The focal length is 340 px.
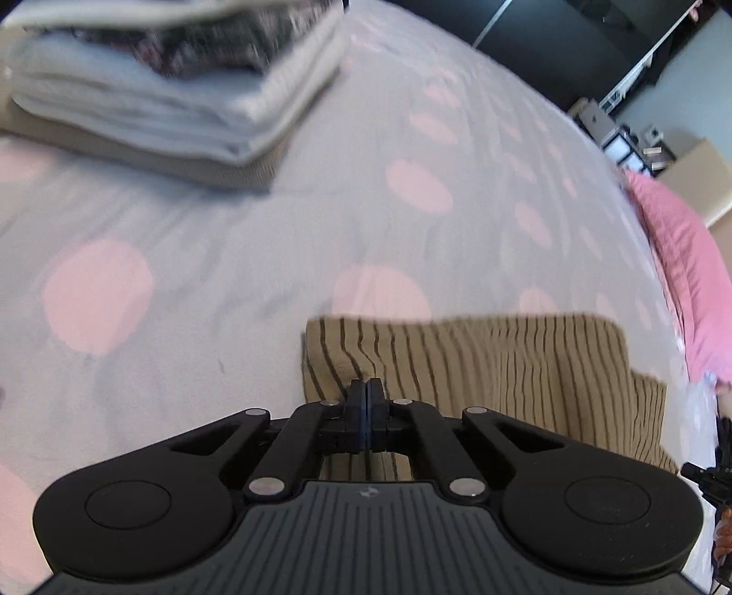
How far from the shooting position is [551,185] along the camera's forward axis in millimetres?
481

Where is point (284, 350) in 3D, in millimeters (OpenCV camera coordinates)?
(-45, 15, 178)

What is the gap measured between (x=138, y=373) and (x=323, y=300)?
11.2 centimetres

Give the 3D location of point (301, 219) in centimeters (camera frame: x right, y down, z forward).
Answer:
(-4.5, -6.8, 21.9)

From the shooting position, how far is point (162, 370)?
144mm

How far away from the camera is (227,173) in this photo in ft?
0.604

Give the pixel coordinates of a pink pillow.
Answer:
(686, 275)

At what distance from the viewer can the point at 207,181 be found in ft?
0.612

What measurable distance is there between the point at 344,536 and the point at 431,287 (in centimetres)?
21.1

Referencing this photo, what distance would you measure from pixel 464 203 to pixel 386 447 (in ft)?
0.918

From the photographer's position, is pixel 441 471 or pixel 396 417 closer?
pixel 441 471

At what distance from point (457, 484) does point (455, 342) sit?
5.93 inches

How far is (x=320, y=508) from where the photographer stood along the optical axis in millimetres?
56

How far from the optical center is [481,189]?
1.158 ft

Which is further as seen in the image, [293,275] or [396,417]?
[293,275]

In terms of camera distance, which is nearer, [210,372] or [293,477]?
[293,477]

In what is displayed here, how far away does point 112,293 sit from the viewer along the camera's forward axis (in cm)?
14.4

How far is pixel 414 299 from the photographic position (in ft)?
0.767
